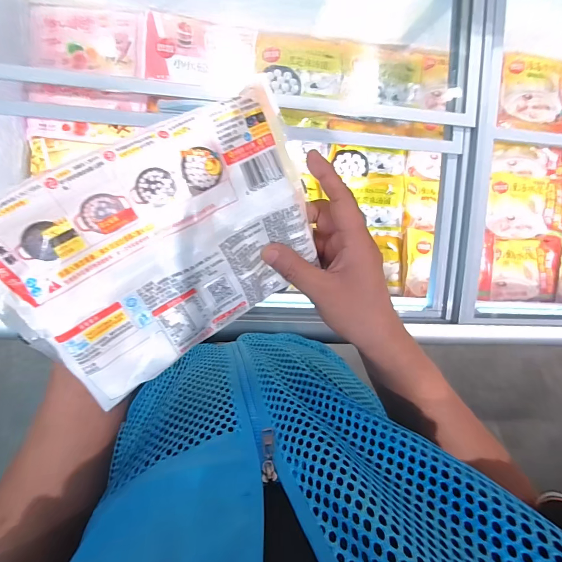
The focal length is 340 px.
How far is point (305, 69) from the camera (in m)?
0.816
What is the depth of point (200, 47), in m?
0.802
